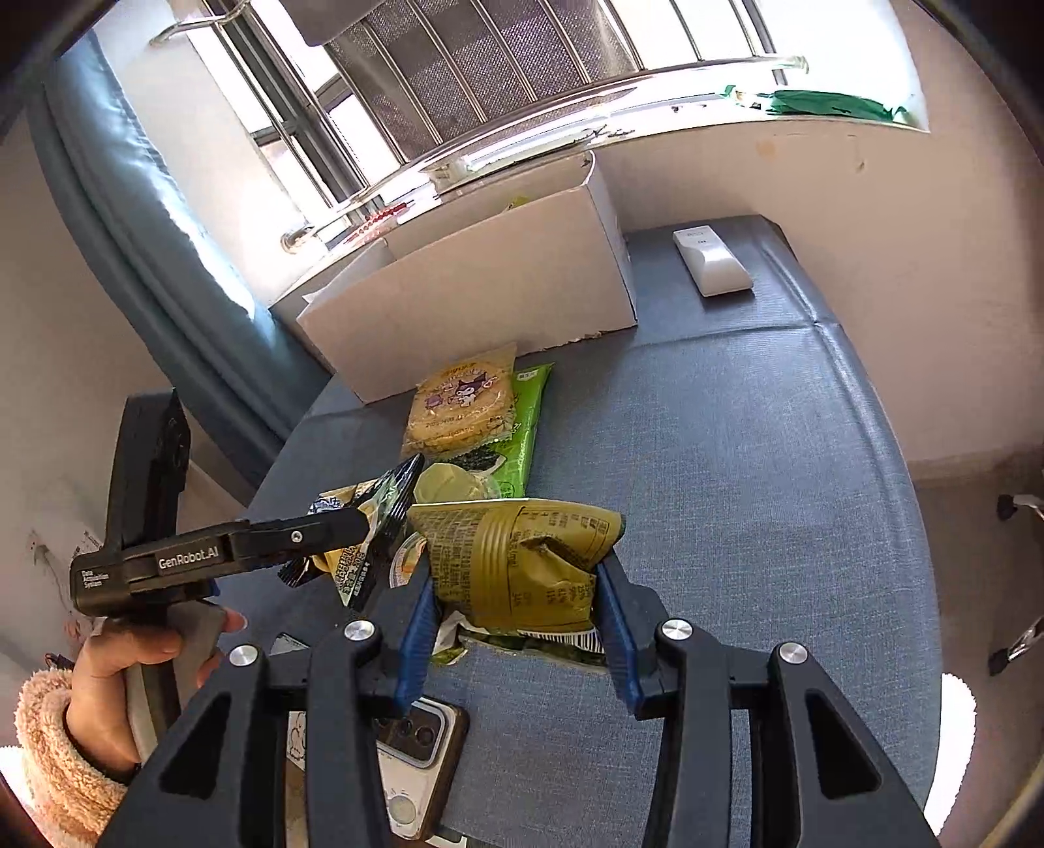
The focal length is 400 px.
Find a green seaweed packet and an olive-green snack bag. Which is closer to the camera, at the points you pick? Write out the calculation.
Green seaweed packet: pixel (526, 418), depth ≈ 25.2 cm
Olive-green snack bag: pixel (522, 561), depth ≈ 9.4 cm
Comparison: 9.4 < 25.2
Closer: olive-green snack bag
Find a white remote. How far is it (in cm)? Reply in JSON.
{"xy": [712, 261], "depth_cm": 26.8}
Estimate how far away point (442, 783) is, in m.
0.130
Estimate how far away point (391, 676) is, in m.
0.066
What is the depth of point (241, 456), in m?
0.853
